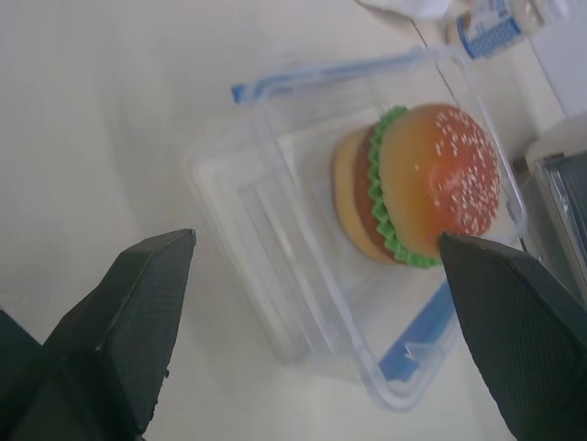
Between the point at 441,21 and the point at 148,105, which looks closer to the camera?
the point at 148,105

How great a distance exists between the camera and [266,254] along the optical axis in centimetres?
17.6

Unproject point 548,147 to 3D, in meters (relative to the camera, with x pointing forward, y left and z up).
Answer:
(0.396, -0.284, 0.084)

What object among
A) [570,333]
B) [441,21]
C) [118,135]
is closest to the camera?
[570,333]

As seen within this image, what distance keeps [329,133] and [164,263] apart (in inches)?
6.26

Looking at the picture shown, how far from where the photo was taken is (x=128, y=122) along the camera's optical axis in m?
0.148

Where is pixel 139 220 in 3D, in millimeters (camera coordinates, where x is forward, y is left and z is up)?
(144, 61, 1)

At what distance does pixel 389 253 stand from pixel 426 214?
3.4cm

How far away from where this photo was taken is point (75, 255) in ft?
0.418

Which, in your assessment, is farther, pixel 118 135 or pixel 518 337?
pixel 118 135

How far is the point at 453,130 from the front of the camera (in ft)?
0.642

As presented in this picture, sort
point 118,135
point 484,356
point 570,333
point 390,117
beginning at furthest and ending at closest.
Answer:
point 390,117 > point 118,135 > point 484,356 > point 570,333

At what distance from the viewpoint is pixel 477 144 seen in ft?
0.660

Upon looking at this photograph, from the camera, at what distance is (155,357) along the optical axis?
7.3 centimetres

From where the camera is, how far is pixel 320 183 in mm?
207

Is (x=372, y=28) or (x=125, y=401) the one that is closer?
(x=125, y=401)

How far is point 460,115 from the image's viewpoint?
206 millimetres

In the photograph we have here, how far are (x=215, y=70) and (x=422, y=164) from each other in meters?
0.115

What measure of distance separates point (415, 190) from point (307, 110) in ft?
0.247

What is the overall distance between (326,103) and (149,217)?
0.415 feet

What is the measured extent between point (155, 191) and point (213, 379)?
0.266 feet

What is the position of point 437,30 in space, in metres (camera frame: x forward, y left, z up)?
(0.338, -0.137, 0.182)

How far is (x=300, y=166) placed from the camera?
0.198 meters
